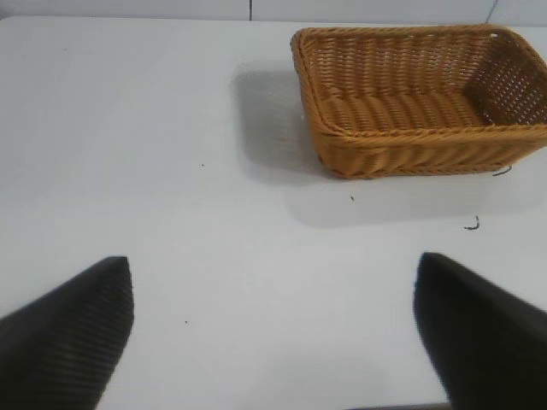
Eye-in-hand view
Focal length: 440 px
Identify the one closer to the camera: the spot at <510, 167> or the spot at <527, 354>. spot at <527, 354>
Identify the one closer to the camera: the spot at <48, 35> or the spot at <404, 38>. spot at <404, 38>
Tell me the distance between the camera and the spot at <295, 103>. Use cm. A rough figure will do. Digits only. 56
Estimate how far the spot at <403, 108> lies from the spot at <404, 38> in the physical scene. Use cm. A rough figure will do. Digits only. 8
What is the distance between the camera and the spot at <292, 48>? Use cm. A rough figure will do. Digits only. 49
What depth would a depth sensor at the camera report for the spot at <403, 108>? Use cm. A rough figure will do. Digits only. 54
